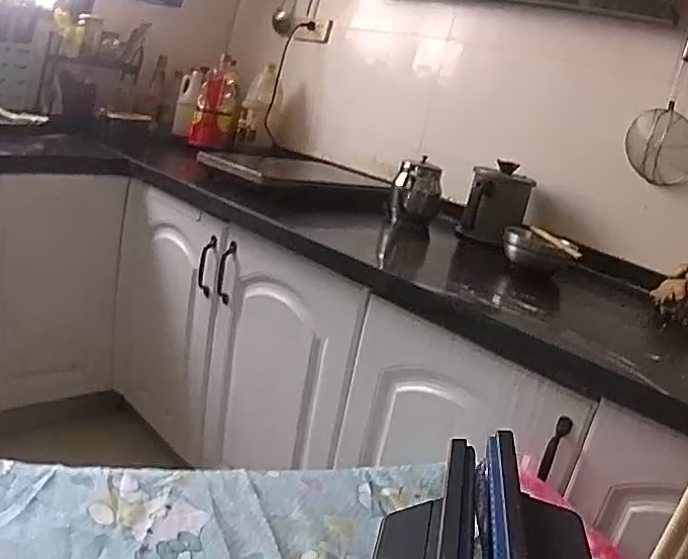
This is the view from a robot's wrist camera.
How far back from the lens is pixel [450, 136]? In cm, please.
148.1 centimetres
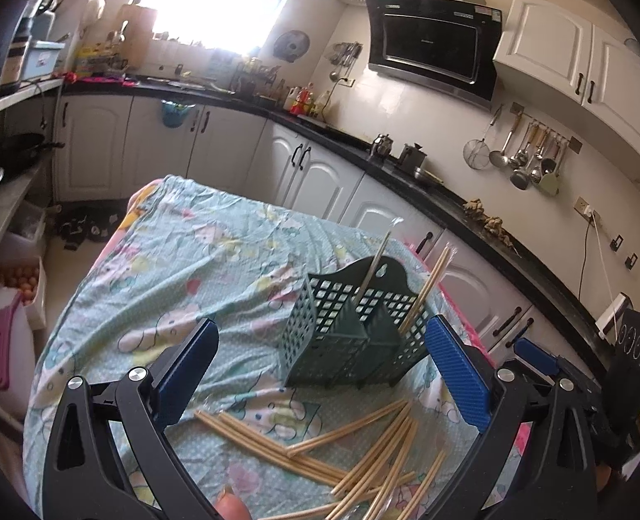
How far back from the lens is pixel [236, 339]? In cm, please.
29.9 centimetres
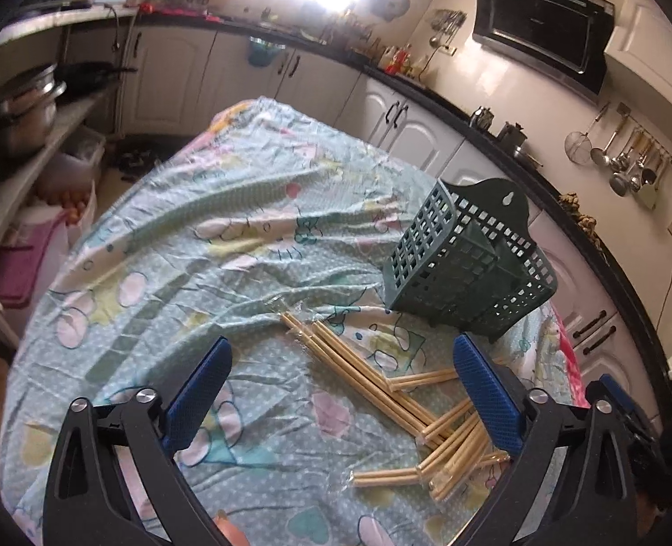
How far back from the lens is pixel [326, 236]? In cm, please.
30.4 centimetres
